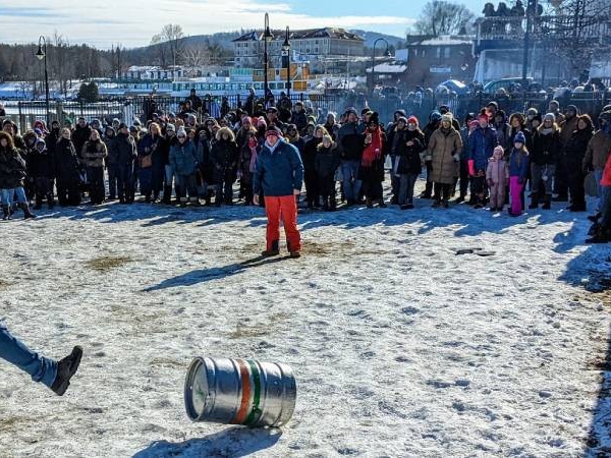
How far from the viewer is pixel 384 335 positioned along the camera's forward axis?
315 inches

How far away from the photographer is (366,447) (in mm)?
5512

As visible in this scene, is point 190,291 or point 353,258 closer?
point 190,291

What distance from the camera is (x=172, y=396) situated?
634 centimetres

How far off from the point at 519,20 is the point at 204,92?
68.2 ft

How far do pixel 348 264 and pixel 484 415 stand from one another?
17.3 feet

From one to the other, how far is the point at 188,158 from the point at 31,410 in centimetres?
1085

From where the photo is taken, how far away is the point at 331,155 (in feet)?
51.3

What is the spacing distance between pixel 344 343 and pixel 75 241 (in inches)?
258

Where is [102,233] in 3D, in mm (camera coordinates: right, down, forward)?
(-3179, 72, 13823)

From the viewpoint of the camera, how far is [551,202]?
53.3 ft

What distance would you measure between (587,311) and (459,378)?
2.60 meters

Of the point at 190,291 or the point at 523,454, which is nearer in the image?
the point at 523,454

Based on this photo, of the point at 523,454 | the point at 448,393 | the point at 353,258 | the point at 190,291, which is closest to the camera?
the point at 523,454

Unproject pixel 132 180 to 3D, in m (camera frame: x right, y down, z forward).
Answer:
(-3.33, -0.94, 17.13)

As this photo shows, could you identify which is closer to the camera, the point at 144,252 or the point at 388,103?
the point at 144,252

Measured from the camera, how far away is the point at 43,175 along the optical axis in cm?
1620

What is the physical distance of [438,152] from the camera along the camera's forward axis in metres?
15.7

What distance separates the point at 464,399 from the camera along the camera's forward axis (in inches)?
251

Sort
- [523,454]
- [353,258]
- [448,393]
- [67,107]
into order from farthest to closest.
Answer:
[67,107]
[353,258]
[448,393]
[523,454]

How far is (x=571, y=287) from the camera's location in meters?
9.93

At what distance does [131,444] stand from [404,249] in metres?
7.18

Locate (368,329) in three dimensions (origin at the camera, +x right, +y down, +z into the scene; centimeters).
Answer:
(55, 90, 820)
